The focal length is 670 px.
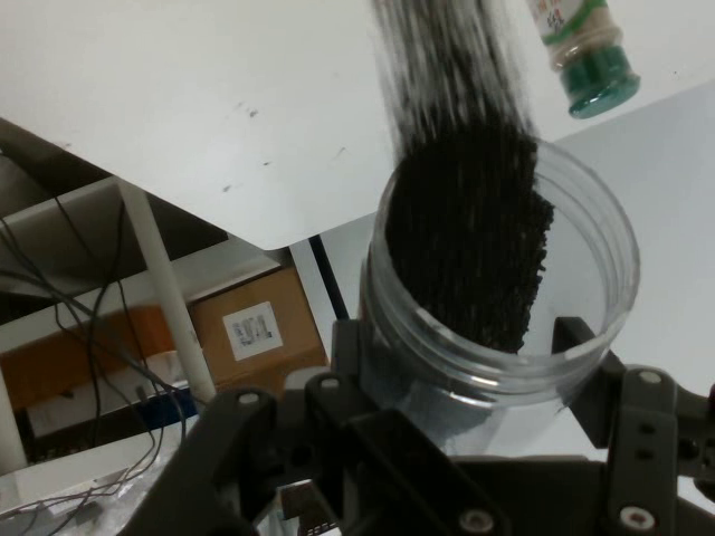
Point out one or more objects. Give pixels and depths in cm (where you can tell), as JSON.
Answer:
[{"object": "green-capped bottle", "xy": [583, 51], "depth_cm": 34.0}, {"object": "clear jar", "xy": [492, 324]}]

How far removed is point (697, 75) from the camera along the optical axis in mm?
776

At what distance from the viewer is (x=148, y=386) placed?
4.092 ft

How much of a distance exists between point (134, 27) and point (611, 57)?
0.23 m

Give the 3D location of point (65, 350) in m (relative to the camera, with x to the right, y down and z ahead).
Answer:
(-0.531, 0.151, 1.235)

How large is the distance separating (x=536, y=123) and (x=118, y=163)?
1.478 feet

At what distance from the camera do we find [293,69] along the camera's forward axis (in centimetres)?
41.6

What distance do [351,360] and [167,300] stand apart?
3.412ft

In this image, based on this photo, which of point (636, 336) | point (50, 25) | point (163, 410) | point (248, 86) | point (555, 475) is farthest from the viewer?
point (163, 410)

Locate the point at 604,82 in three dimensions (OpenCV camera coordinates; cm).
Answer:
(12.1, -9.1, 33.5)

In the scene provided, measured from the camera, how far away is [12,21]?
288 mm

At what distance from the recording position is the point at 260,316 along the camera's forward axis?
1.34 metres

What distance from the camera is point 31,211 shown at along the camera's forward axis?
125.5 centimetres

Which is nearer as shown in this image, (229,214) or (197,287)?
(229,214)

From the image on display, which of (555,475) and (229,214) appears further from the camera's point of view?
(229,214)

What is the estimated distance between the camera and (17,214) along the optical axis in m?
1.26

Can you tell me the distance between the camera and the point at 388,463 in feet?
0.34

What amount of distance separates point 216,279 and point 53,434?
1.409ft
